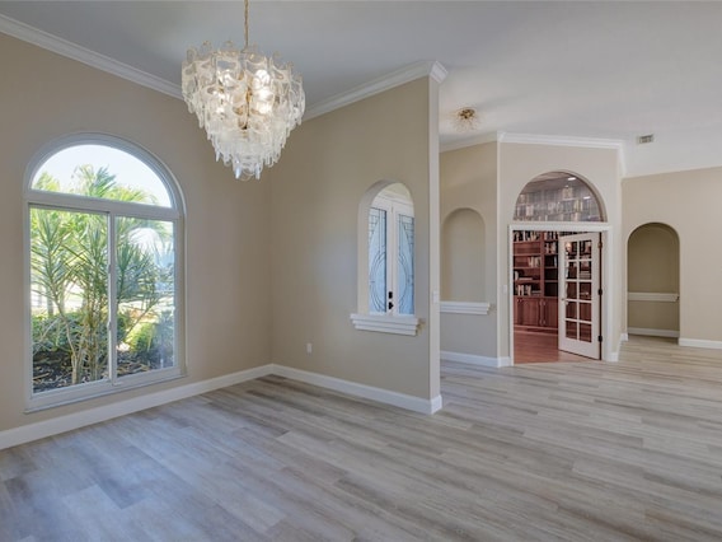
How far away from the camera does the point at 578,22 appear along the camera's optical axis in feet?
9.60

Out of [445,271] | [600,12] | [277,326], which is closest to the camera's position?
[600,12]

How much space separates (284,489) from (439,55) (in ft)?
12.7

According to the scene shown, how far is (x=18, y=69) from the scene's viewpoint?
3073mm

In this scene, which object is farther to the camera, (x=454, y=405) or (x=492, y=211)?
(x=492, y=211)

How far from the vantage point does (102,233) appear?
3.63 meters

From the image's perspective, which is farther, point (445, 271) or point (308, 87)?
point (445, 271)

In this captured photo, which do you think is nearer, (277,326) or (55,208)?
(55,208)

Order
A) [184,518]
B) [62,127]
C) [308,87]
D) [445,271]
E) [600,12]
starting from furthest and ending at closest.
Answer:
[445,271] > [308,87] > [62,127] > [600,12] > [184,518]

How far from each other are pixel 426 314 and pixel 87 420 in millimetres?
3402

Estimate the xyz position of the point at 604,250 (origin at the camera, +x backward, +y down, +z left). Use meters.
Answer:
(-5.72, -0.34, -3.91)

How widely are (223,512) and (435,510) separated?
1289 mm

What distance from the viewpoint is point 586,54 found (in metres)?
3.36

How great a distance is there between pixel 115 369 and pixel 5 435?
884 mm

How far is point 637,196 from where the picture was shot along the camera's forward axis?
7392 mm

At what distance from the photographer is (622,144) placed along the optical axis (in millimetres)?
5706

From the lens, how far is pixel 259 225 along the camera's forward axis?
16.3ft

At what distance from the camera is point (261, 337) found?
4.98m

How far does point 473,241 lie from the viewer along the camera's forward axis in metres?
5.80

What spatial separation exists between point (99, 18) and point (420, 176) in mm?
3025

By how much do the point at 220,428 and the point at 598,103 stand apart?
5.57m

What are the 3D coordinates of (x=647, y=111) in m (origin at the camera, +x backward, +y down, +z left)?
(-4.54, -2.03, -3.66)

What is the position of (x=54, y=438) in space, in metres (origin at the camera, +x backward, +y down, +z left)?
(-3.16, 1.46, 2.67)
